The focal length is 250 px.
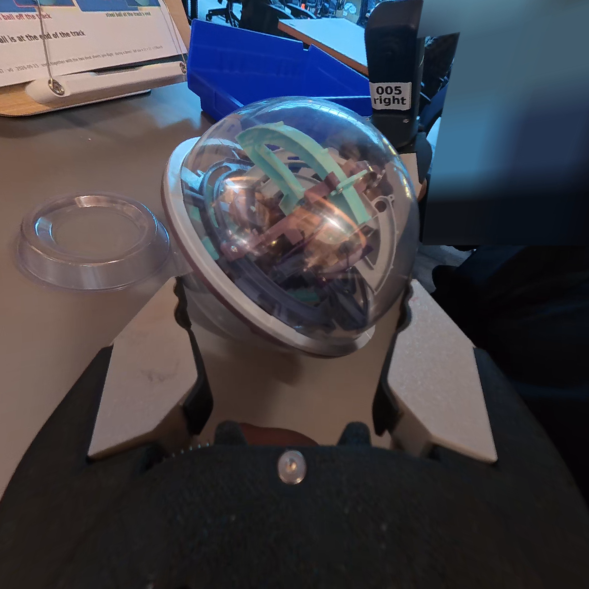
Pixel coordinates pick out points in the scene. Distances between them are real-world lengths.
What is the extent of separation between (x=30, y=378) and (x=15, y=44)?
0.292 metres

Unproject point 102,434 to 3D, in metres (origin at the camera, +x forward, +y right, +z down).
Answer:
(0.059, -0.046, 0.033)

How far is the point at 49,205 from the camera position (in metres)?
0.201

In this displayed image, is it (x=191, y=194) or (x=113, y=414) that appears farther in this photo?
(x=191, y=194)

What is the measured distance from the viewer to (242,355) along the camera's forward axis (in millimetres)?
199

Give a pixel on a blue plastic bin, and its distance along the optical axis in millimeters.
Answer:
[271,73], 468 millimeters

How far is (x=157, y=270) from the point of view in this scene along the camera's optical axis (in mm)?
218

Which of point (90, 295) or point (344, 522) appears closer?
point (344, 522)

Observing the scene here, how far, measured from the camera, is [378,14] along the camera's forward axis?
0.624 feet

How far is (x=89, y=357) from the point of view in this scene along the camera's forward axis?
165 millimetres

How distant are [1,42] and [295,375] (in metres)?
0.376

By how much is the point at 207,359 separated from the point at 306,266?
126mm

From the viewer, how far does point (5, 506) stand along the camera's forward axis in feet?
0.156

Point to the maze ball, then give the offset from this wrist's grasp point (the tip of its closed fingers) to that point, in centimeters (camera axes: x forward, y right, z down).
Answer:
(291, 223), offset (-4.8, -0.1, -1.5)

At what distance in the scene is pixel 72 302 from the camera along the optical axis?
181 millimetres

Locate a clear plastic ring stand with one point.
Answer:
(92, 242)

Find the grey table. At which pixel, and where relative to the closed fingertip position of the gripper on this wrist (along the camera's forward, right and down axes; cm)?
(95, 153), offset (12.5, -22.3, -14.3)

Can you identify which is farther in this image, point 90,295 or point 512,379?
point 512,379

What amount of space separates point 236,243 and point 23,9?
1.114 ft

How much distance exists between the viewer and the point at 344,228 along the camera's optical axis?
4.24 inches

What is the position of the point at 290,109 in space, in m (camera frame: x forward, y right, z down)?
(0.122, -0.002, -0.091)
